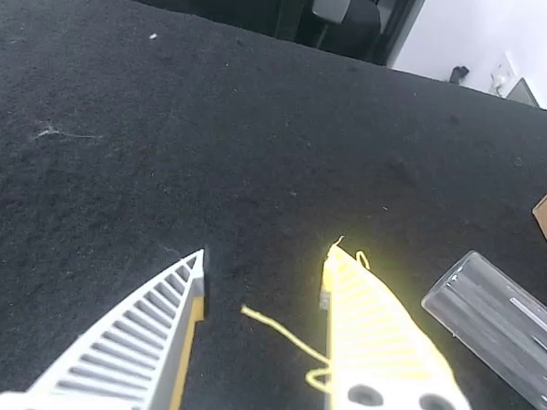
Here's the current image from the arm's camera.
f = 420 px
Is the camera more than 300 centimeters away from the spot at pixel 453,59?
No.
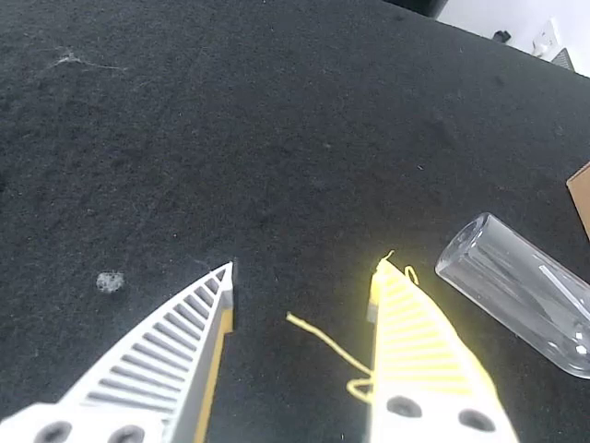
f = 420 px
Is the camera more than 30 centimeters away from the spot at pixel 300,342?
No.
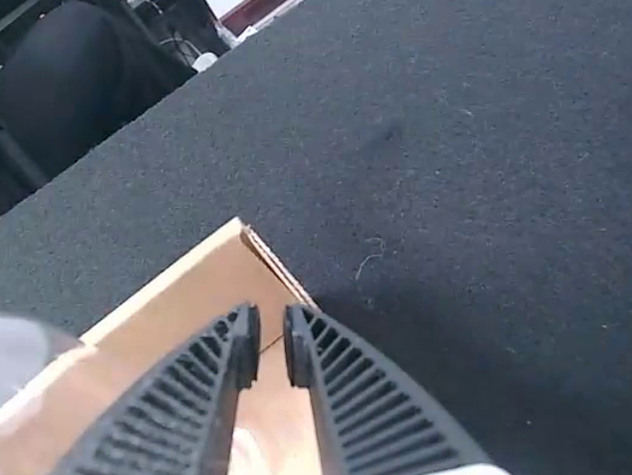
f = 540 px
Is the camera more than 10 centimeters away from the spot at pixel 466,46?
Yes.
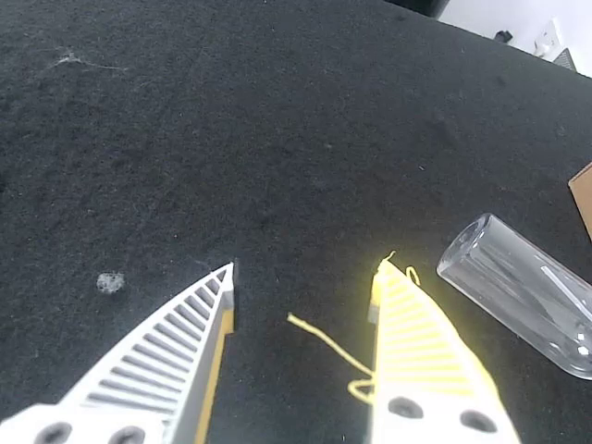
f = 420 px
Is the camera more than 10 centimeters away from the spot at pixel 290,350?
Yes.
